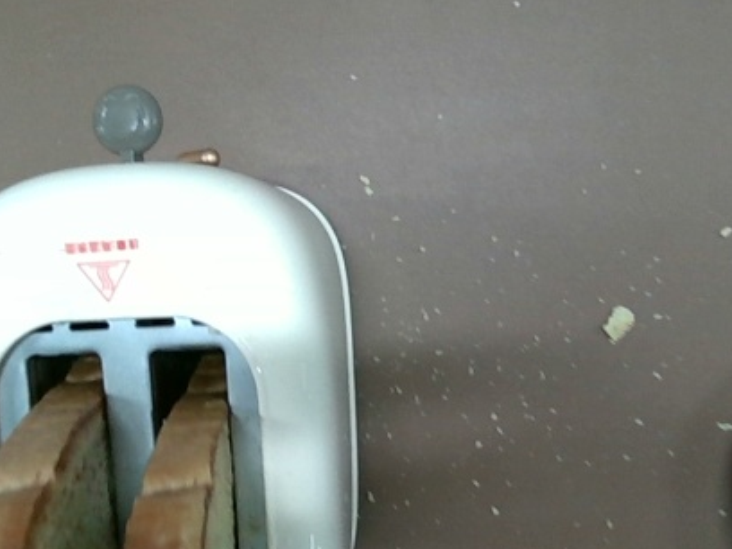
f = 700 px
Looking through the camera, the point at (524, 329) is about 15.0 inches away.
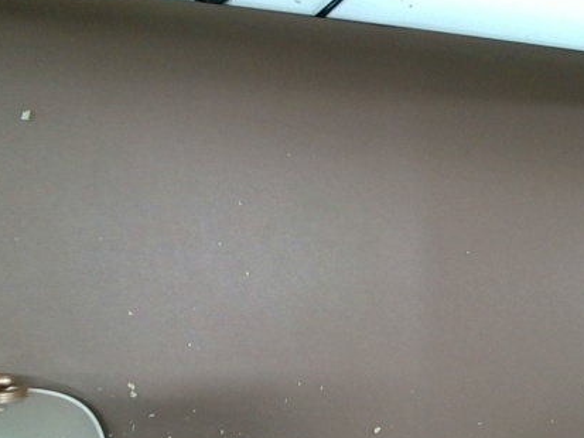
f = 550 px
Looking through the camera, the point at (170, 105) is about 17.7 inches away.
